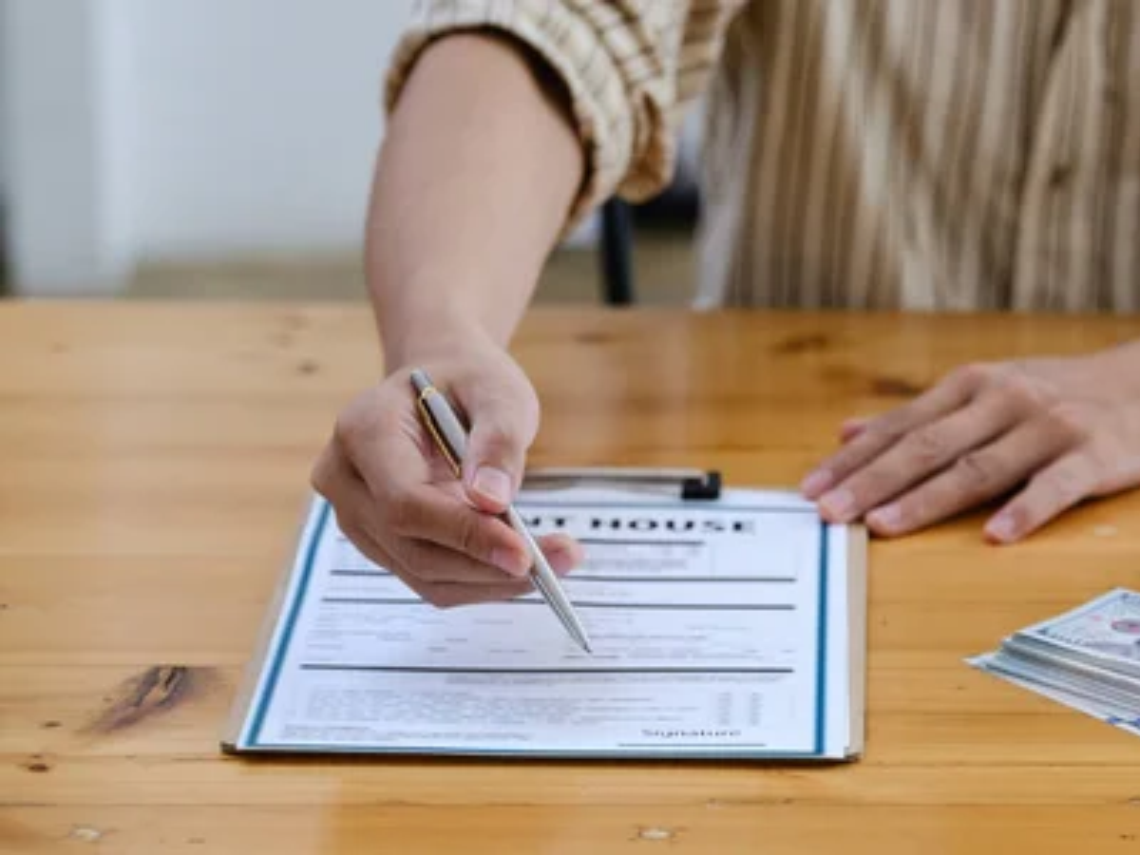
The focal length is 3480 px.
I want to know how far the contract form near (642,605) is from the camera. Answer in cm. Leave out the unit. 124
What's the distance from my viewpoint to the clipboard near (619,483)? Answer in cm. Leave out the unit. 136
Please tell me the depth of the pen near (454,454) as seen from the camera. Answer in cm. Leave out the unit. 122
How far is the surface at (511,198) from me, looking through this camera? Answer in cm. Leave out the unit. 145
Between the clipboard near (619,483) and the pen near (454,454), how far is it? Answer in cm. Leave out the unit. 15
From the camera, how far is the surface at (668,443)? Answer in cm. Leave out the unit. 143
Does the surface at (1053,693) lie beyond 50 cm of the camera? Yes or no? yes
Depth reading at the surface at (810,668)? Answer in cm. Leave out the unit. 120
